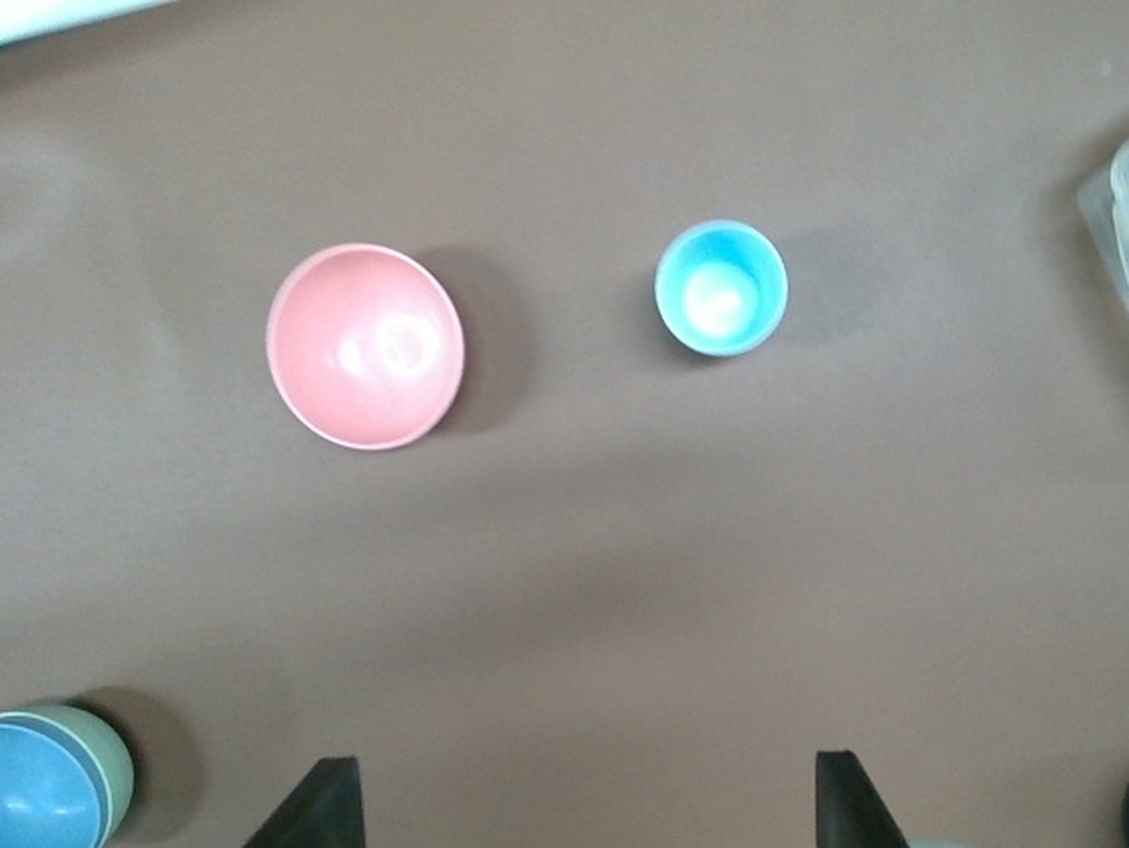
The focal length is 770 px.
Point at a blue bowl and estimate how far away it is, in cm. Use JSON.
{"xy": [721, 274], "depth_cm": 52.3}
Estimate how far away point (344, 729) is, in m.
0.611
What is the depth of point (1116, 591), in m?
0.535
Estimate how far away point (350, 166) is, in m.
0.546
